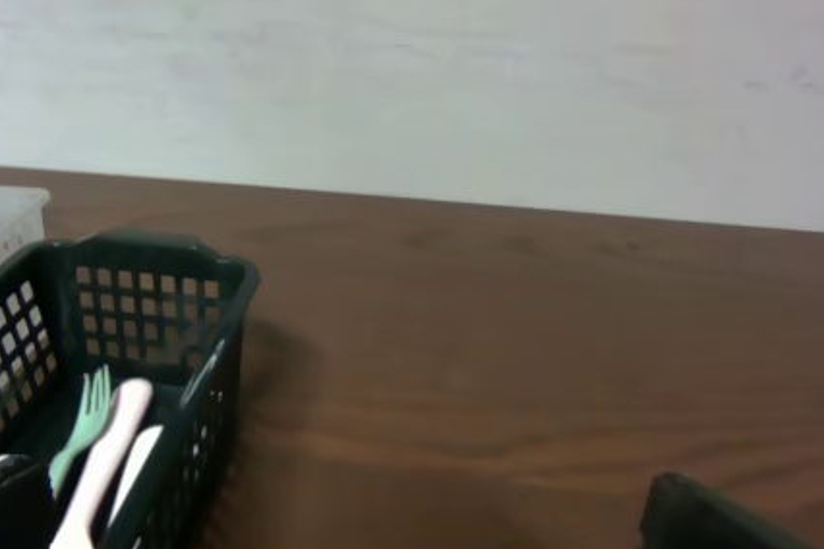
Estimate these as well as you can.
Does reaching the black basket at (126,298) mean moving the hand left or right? I'm going with left.
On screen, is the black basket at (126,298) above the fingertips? Yes.
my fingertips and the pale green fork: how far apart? 287 millimetres away.
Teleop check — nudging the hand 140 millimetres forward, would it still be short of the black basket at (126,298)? Yes
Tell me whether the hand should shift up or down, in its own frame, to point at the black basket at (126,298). The gripper should go down.
